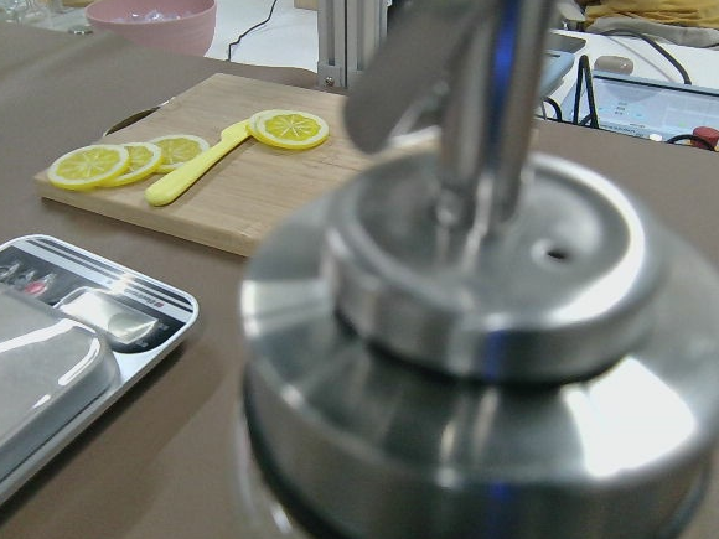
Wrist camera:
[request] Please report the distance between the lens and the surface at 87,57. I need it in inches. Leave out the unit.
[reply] 26.4
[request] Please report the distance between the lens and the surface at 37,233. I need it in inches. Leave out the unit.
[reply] 15.5
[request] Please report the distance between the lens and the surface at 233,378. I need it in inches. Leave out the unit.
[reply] 11.5
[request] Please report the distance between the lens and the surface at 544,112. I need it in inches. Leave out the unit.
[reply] 25.2
